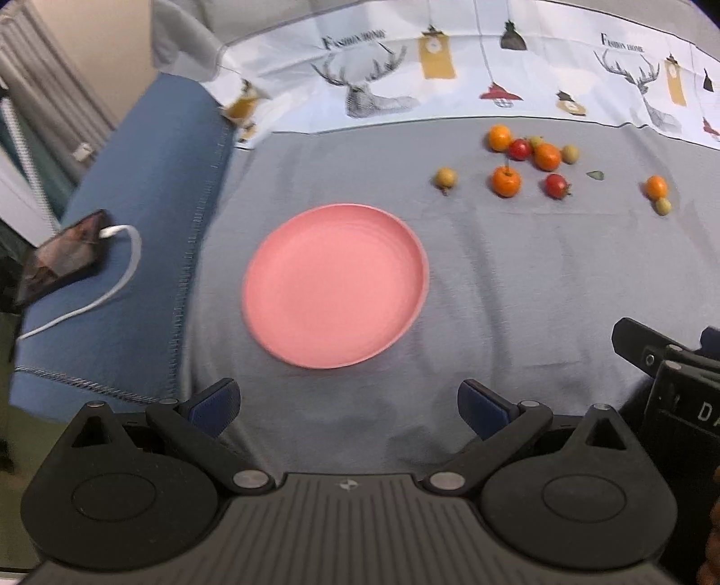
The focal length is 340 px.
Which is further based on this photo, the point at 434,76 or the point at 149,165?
the point at 434,76

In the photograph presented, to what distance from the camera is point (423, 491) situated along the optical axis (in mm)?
57

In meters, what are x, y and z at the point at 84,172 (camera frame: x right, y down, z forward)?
(-0.680, -0.329, 0.603)

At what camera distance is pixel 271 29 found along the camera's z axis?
1.491 feet

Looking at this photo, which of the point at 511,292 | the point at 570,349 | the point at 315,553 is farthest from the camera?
the point at 511,292

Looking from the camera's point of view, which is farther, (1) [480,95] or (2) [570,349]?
(1) [480,95]

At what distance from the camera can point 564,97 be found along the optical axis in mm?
441

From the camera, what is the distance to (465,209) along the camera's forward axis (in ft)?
1.263

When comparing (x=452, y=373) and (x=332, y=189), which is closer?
(x=452, y=373)

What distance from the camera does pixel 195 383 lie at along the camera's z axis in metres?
0.331

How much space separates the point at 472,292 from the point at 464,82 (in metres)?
0.433

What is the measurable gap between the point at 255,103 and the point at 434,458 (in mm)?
660

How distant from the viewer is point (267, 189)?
45.4 cm

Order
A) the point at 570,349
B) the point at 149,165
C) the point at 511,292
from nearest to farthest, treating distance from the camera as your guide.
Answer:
the point at 570,349 → the point at 511,292 → the point at 149,165

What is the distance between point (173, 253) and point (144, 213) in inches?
2.48

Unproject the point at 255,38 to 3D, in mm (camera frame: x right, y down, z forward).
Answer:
(-178, -490, 462)

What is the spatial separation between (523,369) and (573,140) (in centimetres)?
38.9

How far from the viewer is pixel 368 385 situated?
31.5 cm

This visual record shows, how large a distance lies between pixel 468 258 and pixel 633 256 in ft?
0.751

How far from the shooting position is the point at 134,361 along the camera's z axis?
275 mm

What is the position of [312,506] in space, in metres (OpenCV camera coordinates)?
(-0.007, 0.037, 0.053)

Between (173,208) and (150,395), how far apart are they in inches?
9.19

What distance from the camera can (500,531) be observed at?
0.141 ft
